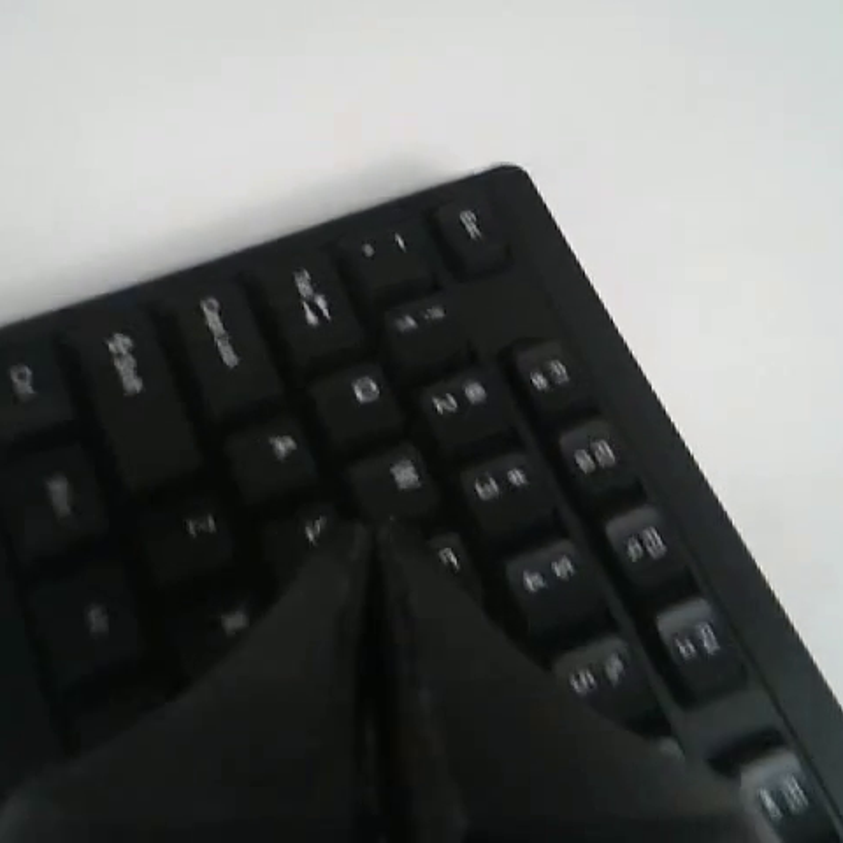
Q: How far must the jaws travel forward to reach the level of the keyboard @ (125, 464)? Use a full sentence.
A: The approach-axis offset between the TCP and the keyboard @ (125, 464) is 4.3 centimetres.
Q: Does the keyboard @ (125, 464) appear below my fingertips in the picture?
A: No.
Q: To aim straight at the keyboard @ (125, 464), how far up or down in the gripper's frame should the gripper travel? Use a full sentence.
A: Aligning the fingers with the keyboard @ (125, 464), as seen in the wrist camera, takes a vertical move of 0.5 centimetres up.
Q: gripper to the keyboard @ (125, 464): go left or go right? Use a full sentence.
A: Relative to my fingers, the keyboard @ (125, 464) is on my left.
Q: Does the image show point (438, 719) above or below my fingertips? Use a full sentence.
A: Point (438, 719) appears below the fingertips in the image.
